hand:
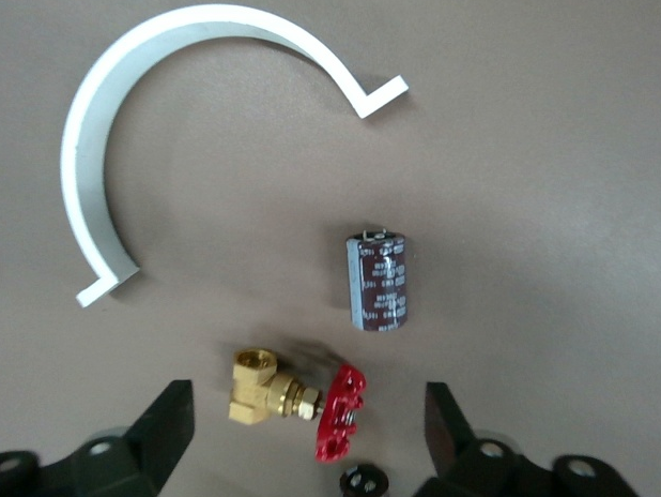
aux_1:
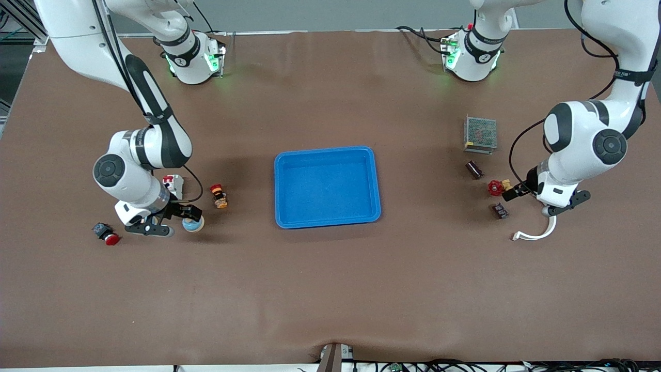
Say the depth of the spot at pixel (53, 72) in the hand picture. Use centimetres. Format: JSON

{"result_cm": 21.7}

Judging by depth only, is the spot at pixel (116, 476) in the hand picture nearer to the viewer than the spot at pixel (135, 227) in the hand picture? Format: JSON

{"result": true}

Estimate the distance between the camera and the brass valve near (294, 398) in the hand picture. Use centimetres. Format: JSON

{"result_cm": 22.3}

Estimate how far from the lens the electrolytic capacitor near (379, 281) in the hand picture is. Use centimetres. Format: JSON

{"result_cm": 20.3}

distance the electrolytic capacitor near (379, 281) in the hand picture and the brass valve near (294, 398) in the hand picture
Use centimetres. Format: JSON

{"result_cm": 8.1}

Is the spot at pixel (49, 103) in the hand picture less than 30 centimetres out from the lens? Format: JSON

{"result": true}

